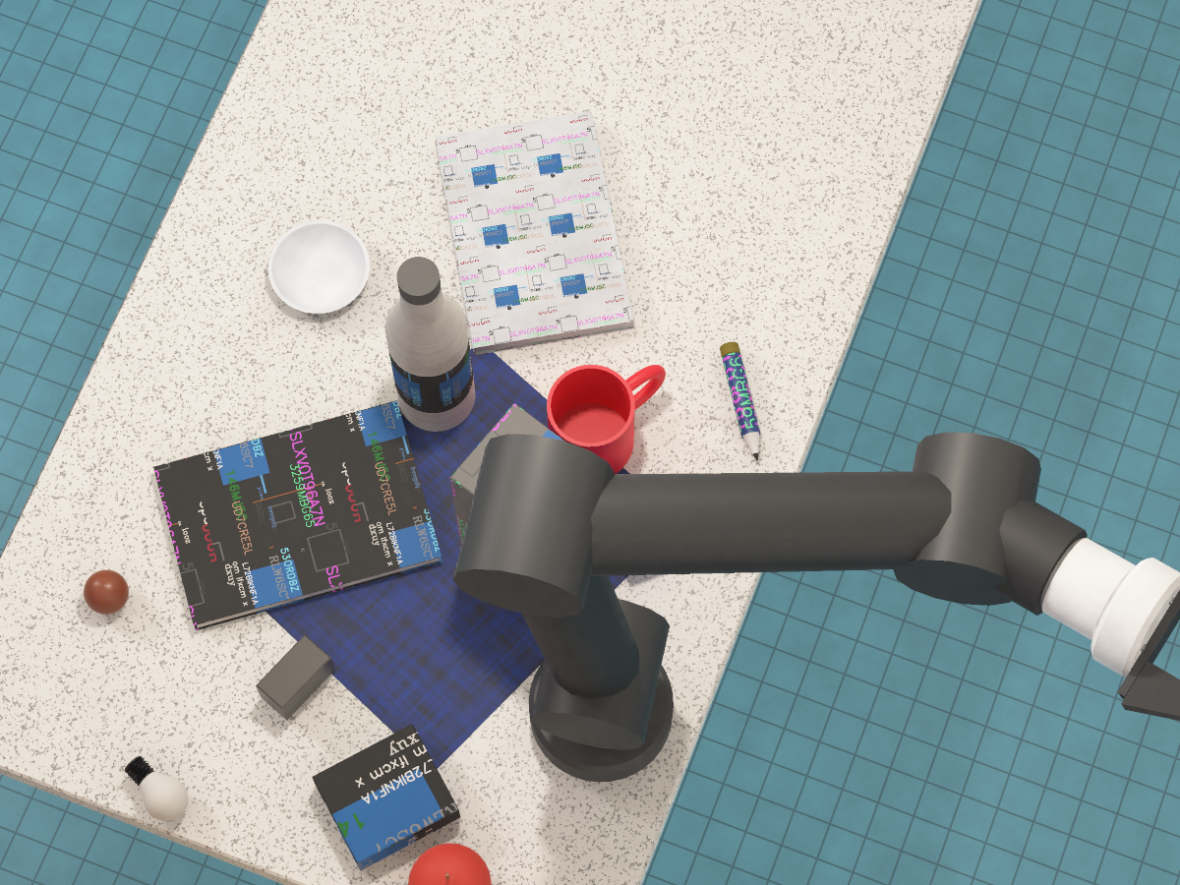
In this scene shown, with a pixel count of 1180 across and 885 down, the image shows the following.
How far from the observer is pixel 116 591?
2118 mm

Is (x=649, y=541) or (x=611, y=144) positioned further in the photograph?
(x=611, y=144)

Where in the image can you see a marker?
(740, 395)

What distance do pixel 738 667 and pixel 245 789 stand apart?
0.901 metres

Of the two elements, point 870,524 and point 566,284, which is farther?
point 566,284

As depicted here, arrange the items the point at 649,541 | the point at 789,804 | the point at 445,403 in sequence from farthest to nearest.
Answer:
the point at 789,804, the point at 445,403, the point at 649,541

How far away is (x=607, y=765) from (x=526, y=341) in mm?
352

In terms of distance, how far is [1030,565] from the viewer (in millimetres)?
1780

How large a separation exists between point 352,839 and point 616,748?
8.08 inches

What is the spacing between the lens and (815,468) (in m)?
2.973

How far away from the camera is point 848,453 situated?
2978 mm

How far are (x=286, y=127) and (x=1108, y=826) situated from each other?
1.140 meters

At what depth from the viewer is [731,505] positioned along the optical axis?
174.3 cm

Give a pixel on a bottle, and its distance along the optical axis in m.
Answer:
(429, 350), 2.050 m

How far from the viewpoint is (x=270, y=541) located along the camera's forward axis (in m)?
2.147

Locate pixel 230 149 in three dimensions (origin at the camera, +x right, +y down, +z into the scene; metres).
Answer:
(-0.288, -0.235, 2.276)

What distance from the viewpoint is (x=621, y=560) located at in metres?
1.725

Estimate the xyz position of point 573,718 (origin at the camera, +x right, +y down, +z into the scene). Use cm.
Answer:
(-1.1, 19.1, 196.7)

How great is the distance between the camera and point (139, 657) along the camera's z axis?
213.1 cm
